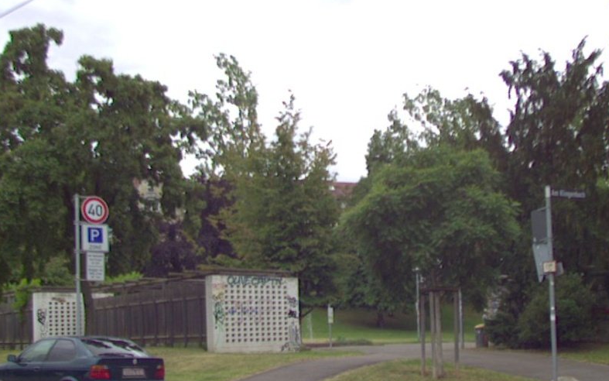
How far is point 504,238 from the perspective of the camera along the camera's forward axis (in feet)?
51.1

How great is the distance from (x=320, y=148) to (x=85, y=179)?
647 inches

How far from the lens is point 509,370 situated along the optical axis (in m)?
18.8

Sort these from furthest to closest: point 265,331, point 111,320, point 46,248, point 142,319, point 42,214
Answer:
point 111,320 → point 142,319 → point 265,331 → point 46,248 → point 42,214

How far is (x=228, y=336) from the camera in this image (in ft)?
82.2

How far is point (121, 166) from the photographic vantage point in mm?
20847

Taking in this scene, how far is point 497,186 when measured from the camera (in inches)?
642

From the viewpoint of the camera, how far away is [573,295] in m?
21.9

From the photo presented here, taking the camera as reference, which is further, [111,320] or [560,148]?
[111,320]

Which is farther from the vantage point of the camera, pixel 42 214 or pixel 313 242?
pixel 313 242

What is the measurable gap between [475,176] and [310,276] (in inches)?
768

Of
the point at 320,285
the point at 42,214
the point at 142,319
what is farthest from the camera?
the point at 320,285

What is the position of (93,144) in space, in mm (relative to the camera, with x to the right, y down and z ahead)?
(-5139, -1064, 19098)

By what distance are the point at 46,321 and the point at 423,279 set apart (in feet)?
63.2

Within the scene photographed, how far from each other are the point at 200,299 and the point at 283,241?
34.8ft

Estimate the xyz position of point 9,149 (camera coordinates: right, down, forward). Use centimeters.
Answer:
(-813, -105, 2163)

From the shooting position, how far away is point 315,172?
36.4m

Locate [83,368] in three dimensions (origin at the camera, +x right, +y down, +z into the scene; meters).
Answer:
(-3.60, 2.81, 12.38)

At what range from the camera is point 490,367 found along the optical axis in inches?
769

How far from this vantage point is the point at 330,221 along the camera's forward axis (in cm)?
3672

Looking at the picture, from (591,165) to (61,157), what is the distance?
49.7 feet

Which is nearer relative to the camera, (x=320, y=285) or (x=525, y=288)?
(x=525, y=288)

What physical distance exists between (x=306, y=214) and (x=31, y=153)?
1704 centimetres
